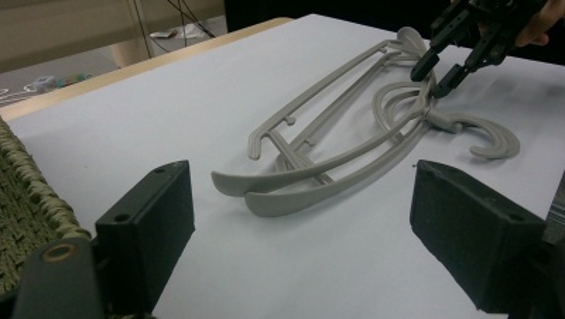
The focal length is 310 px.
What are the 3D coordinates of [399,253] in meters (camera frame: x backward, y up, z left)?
(-0.224, -0.068, -0.085)

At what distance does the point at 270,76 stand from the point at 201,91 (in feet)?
0.34

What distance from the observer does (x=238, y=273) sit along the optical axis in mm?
212

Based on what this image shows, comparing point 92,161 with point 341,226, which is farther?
point 92,161

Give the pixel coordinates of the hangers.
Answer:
(334, 161)

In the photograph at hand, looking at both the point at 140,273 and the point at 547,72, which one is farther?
the point at 547,72

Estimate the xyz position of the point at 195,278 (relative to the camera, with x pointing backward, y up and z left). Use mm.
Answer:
(-208, -81, 59)

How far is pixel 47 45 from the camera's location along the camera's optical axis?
134.3 centimetres

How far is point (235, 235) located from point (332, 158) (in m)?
0.11

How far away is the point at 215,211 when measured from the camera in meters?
0.25

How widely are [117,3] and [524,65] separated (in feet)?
5.30

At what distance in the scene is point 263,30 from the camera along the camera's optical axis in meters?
0.67

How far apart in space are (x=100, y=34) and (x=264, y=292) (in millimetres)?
1683

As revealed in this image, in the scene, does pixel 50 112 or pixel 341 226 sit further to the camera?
pixel 50 112

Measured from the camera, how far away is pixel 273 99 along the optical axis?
39.8cm

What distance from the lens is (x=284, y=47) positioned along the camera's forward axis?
54.1cm

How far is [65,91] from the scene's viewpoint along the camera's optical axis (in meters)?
0.46

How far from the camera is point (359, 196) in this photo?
0.874ft
